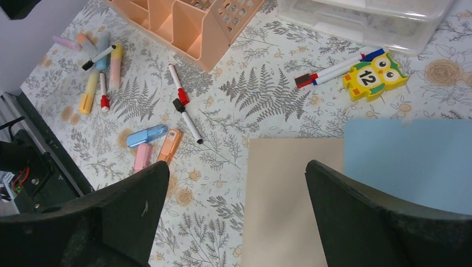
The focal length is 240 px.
If you cut the photo vertically between the tan folder and the owl toy, would the owl toy be on the right-hand piece?
yes

Would the owl toy mostly fit inside a crop of the image's left half?
no

Reading the image line by line, starting at the top like a page of text, which of the owl toy or the tan folder comes later?
the tan folder

